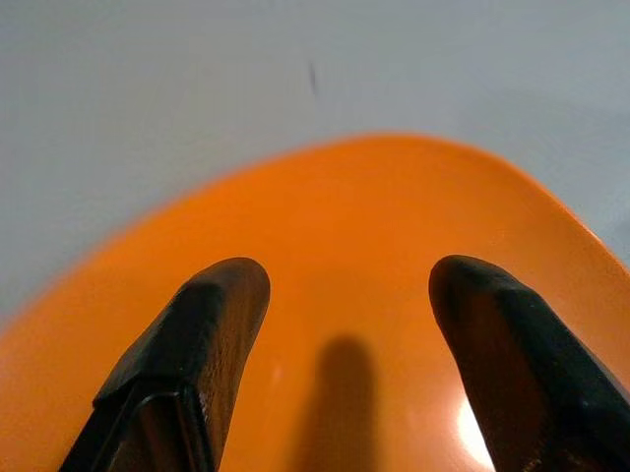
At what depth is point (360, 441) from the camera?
0.372 ft

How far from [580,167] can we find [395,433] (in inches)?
6.31

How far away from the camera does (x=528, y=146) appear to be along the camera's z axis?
0.202 metres

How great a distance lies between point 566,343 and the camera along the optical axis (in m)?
0.063

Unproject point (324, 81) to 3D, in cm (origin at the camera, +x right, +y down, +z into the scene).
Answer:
(0.3, -8.7, 23.0)

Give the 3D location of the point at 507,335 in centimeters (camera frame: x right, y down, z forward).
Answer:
(3.2, 1.8, 6.8)

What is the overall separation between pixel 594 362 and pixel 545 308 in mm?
12

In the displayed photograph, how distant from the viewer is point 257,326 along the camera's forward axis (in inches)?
3.98

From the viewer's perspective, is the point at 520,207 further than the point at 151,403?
Yes

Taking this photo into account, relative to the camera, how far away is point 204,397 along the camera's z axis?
0.061 metres

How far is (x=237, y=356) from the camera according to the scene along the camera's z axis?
0.266 feet

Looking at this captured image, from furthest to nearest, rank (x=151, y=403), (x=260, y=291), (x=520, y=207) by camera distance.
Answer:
(x=520, y=207), (x=260, y=291), (x=151, y=403)

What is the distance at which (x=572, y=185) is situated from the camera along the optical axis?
0.614 feet

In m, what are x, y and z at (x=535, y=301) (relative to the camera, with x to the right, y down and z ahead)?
(0.039, 0.012, 0.071)

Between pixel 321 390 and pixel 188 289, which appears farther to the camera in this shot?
pixel 321 390

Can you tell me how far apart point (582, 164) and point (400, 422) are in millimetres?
160

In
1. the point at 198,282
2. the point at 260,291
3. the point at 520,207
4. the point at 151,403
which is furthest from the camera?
the point at 520,207

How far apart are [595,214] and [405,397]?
125 mm

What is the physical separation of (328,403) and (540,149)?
16.5 cm

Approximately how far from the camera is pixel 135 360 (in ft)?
0.204

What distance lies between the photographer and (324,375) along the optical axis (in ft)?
0.408
